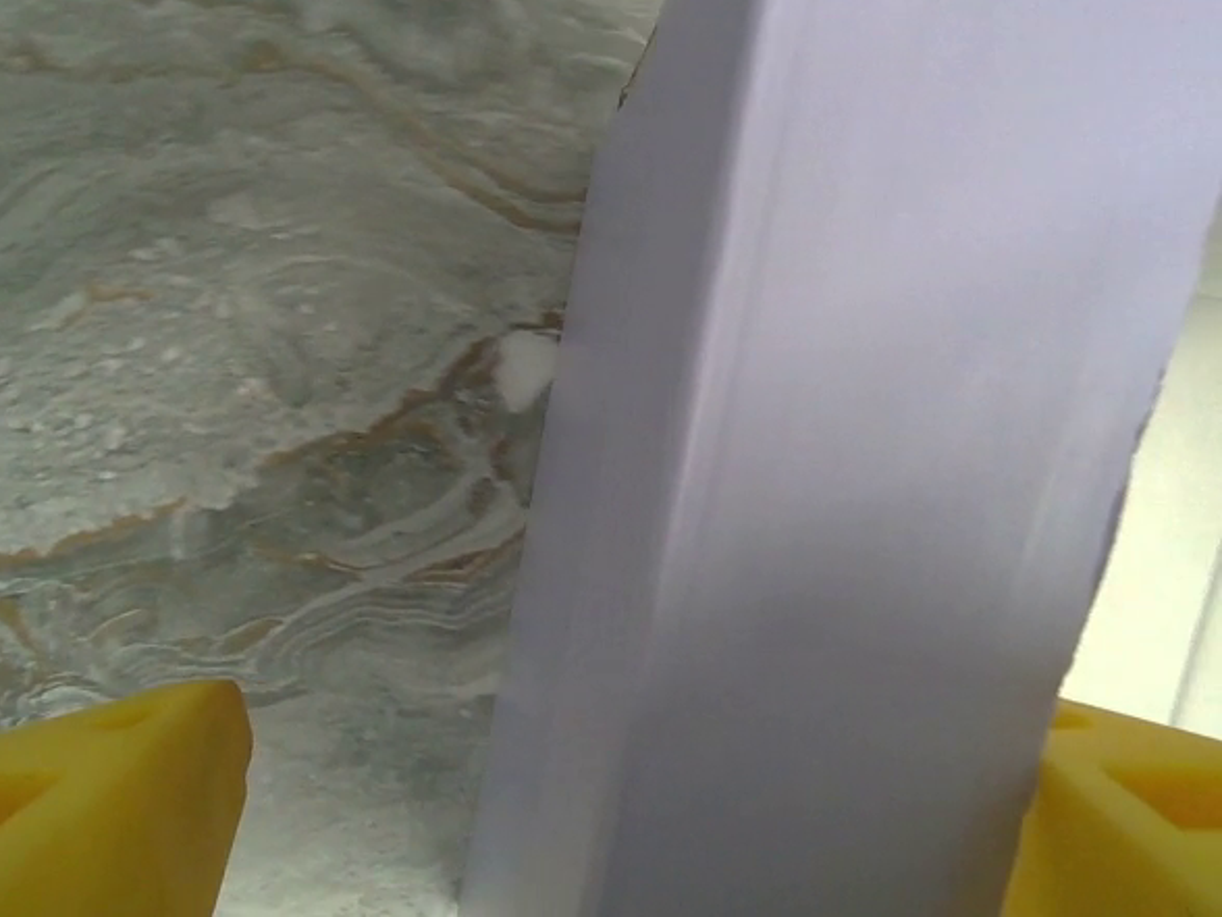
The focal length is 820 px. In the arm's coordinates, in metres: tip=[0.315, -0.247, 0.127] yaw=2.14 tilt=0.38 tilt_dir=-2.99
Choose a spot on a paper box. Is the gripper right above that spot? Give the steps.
Paper box: at (830, 439)
Going straight down, the gripper lands at: (578, 726)
Gap right in the image: about 0.013 m
Gap up in the image: about 0.037 m
Image right, in the arm's axes = (cos(yaw), sin(yaw)) = (cos(2.14), sin(2.14)) = (-0.539, 0.842)
Image up, in the arm's axes = (-sin(yaw), cos(yaw)) = (-0.842, -0.539)
Move = gap right * image right + gap up * image up = 0.013 * (-0.539, 0.842) + 0.037 * (-0.842, -0.539) = (-0.038, -0.009) m
Goal = tip + move = (0.315, -0.247) + (-0.038, -0.009) = (0.277, -0.256) m
Length of the move = sqrt((-0.038)^2 + (-0.009)^2) = 0.039 m
Lined up (within 0.02 m)? 0.039 >= 0.02, so no
